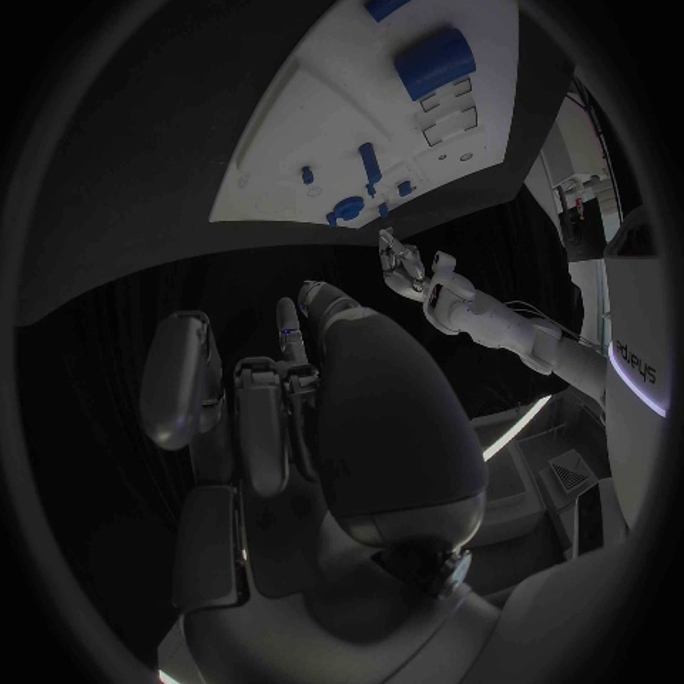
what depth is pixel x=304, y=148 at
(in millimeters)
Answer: about 158 mm
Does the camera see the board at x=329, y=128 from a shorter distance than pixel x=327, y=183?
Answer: yes
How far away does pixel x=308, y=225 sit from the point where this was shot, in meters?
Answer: about 0.385 m
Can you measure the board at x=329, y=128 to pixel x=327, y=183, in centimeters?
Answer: about 9.2 cm
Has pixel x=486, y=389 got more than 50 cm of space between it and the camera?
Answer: yes
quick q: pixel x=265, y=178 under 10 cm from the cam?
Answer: no
